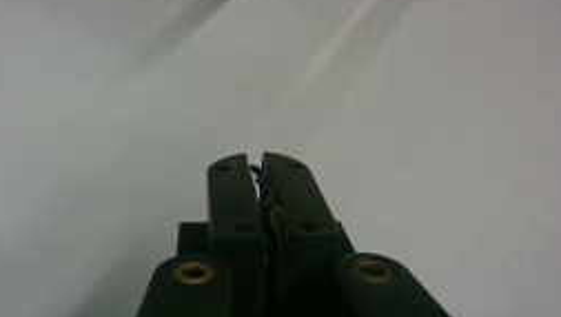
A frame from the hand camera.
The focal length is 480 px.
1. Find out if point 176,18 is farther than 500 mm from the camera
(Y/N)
N
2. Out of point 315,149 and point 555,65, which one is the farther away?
point 555,65
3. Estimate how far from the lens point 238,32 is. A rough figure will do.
about 212 mm
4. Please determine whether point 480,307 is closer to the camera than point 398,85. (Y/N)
Y
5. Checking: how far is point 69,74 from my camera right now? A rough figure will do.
about 185 mm
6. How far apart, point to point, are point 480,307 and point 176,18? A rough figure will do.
about 162 mm
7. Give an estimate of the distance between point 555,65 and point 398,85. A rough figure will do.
about 75 mm
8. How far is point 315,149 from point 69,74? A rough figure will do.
about 102 mm
